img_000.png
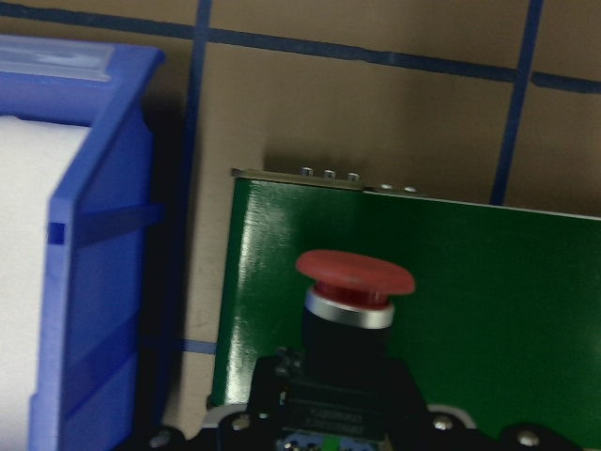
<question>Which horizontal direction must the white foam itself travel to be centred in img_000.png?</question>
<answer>Right</answer>
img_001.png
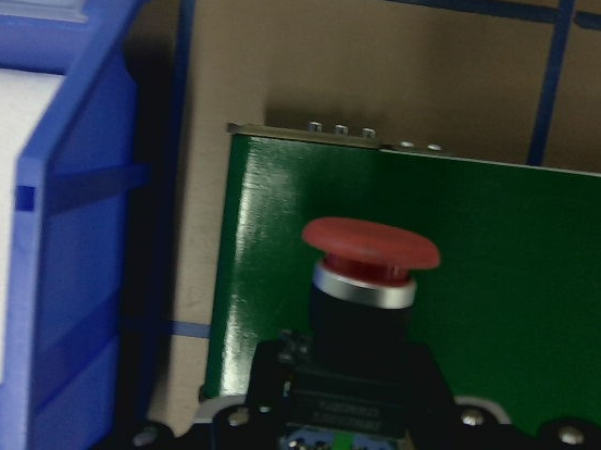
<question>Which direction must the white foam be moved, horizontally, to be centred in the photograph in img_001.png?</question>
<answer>Right</answer>
